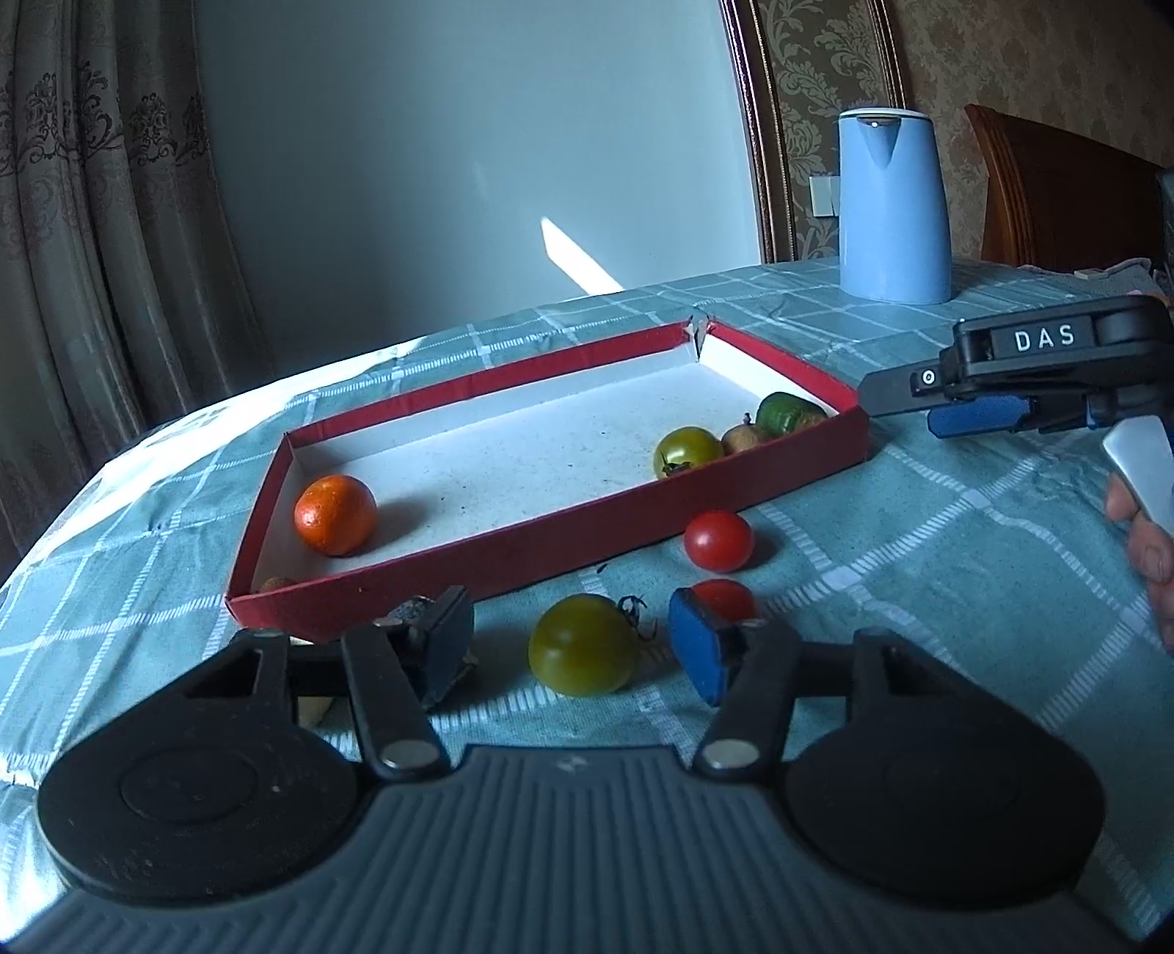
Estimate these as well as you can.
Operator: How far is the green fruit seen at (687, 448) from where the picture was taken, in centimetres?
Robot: 24.5 centimetres
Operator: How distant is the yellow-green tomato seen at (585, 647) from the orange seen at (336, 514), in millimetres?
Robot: 150 millimetres
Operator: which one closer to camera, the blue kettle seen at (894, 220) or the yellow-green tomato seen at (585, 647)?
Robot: The yellow-green tomato
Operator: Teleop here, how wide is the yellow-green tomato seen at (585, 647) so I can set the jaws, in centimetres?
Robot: 3.4 centimetres
